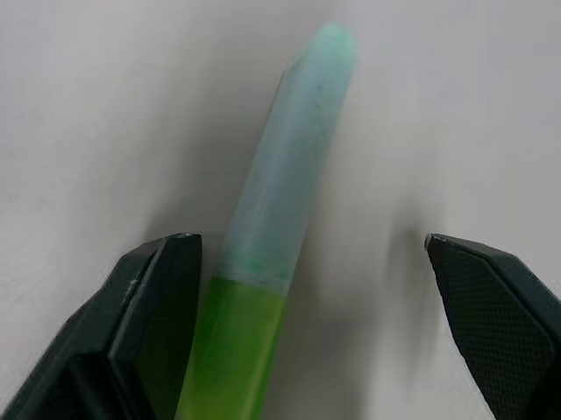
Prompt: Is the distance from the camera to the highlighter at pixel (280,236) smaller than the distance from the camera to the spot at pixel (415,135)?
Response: yes

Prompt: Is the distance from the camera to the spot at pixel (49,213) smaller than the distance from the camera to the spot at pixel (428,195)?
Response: yes

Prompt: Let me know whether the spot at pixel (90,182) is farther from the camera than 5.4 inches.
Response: no

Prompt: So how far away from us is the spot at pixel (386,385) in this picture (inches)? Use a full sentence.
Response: The estimated depth of the spot at pixel (386,385) from the camera is 3.9 inches.

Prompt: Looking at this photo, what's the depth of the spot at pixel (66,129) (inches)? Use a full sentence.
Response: The spot at pixel (66,129) has a depth from the camera of 3.9 inches.

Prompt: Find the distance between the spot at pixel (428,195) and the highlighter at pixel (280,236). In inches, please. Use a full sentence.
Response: As the crow flies, the spot at pixel (428,195) to the highlighter at pixel (280,236) is 2.3 inches.

